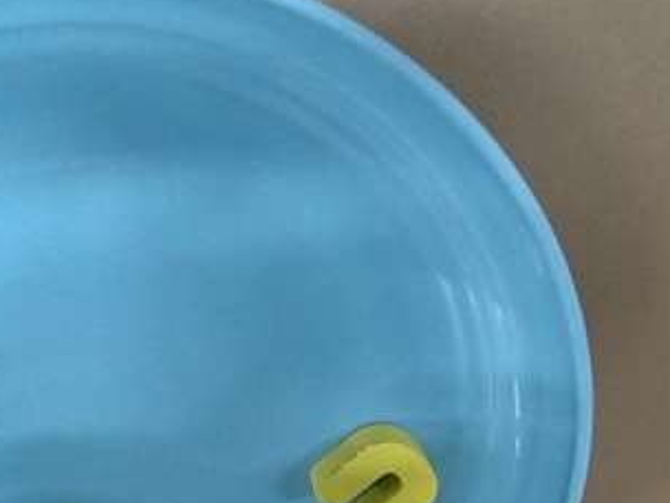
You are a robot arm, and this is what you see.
Find the distance between the point at (239, 40) and the camera. No need to be exact. Answer: about 15 cm
Estimate how far the blue plate @ (514, 201) lies from the point at (662, 387) in the physical scene. No need to be exact. Answer: about 7 cm
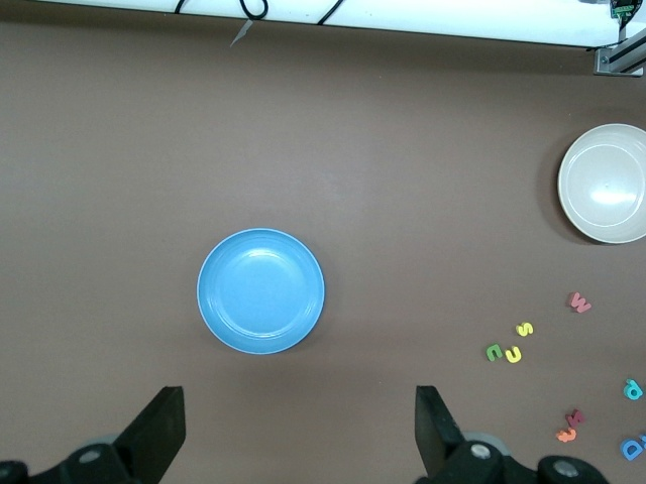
Find the distance between the point at (176, 341) and the camera. No need to be exact. Answer: about 63 cm
Estimate how far the blue plate @ (260, 291) lies from the point at (384, 364) in the physical scene. No need to be exact. Answer: about 23 cm
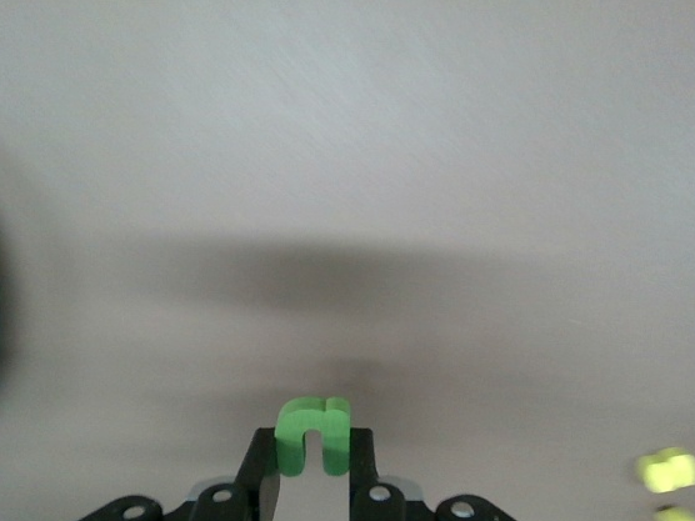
Find the distance between the green letter @ (313, 419) and the camera. No need to be exact. Answer: about 14 cm
Estimate how far the point at (345, 224) lies from the green letter @ (313, 419) in the physical scene. No need to be exact. Answer: about 11 cm
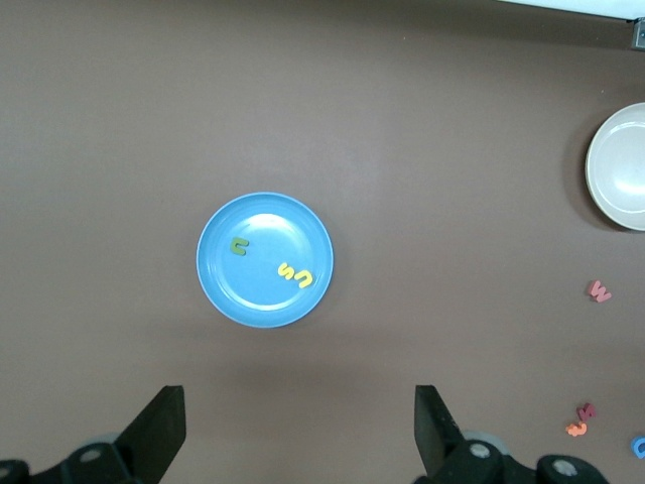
Find the distance between the point at (238, 442) and the camera. No need to be exact. Answer: about 60 cm
Estimate how far the point at (238, 442) lies from the blue plate @ (252, 298) in the physical scene. No need to be exact. Answer: about 22 cm
